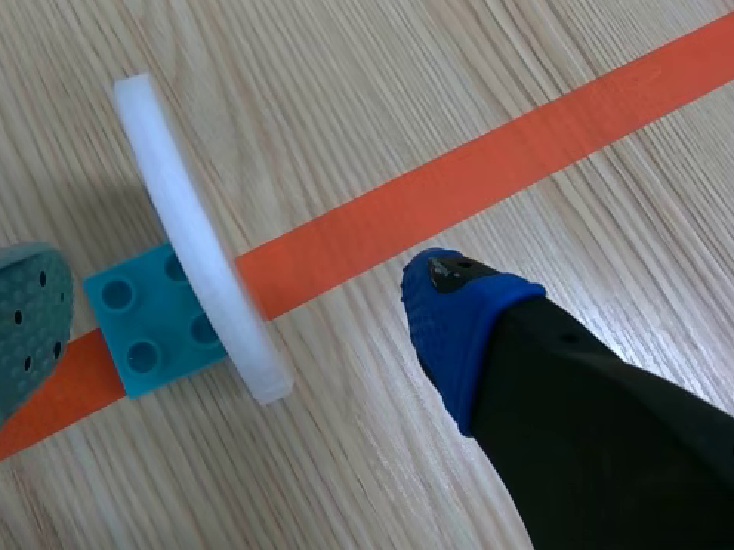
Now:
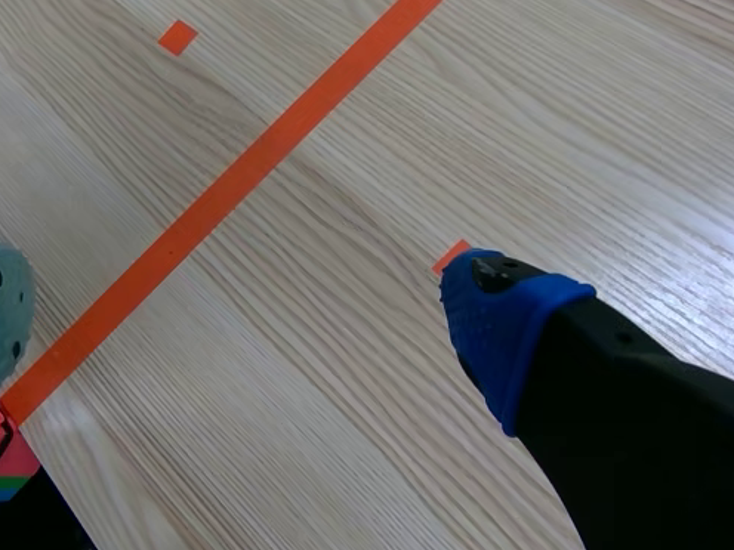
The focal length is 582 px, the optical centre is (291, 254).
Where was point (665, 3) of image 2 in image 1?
hidden
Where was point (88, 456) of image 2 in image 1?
out of view
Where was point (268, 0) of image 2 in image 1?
[101, 91]
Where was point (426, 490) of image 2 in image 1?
out of view
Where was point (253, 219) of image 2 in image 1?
out of view
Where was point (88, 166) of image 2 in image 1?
out of view
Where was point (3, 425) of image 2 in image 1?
out of view
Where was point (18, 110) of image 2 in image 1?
out of view
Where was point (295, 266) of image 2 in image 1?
out of view
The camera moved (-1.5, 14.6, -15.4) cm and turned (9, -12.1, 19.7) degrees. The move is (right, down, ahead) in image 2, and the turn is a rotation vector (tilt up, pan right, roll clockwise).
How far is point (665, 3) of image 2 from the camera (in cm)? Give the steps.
Same point in image 1: hidden, so can't triangulate
Estimated depth ≈ 27.8 cm
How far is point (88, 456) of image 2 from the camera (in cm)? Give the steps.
Same point in image 1: out of view, so can't triangulate
Estimated depth ≈ 27.9 cm
